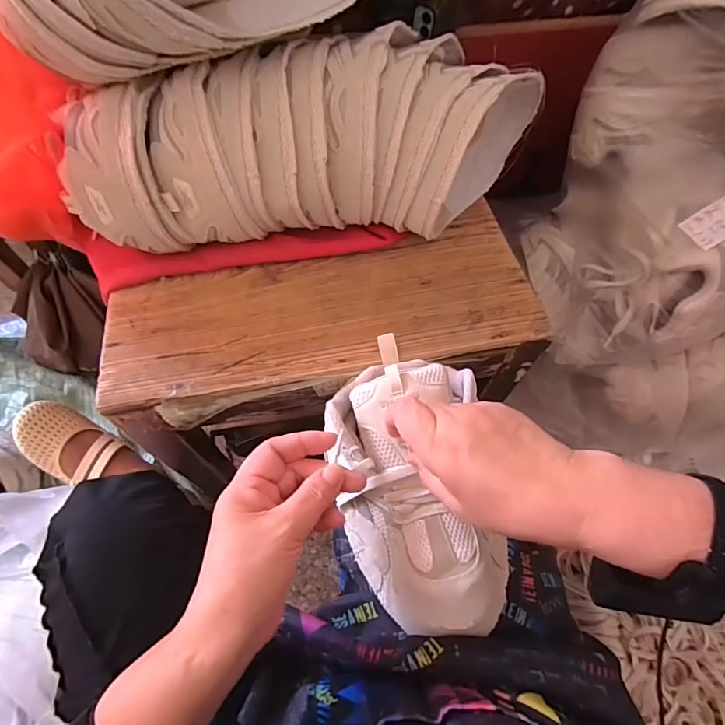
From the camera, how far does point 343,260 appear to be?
0.476 meters

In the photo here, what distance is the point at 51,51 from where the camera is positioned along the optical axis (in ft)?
1.136

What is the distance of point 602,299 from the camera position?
0.513m

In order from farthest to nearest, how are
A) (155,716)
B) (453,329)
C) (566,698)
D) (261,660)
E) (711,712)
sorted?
(711,712), (453,329), (261,660), (566,698), (155,716)

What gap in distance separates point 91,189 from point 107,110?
0.211 ft

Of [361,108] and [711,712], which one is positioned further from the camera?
[711,712]

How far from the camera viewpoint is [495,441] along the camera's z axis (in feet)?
0.896

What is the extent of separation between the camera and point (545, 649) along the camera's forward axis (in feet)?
1.102

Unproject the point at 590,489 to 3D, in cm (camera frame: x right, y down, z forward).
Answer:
(12.9, 7.2, 25.1)

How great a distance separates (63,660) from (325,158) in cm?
44.6

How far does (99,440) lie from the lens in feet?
2.275

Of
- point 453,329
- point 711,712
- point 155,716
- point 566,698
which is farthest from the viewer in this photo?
point 711,712

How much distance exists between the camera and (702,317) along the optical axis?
45.3cm

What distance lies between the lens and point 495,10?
545mm

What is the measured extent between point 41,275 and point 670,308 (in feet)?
2.975

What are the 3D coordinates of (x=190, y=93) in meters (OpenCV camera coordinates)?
(-0.139, -0.216, 0.372)

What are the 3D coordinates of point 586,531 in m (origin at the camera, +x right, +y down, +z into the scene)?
(0.124, 0.094, 0.245)

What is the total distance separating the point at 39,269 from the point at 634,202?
2.872ft

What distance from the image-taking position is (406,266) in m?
0.474

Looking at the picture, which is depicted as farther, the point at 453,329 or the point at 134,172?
the point at 453,329

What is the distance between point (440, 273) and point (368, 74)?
18.8 centimetres

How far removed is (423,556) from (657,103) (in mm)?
504
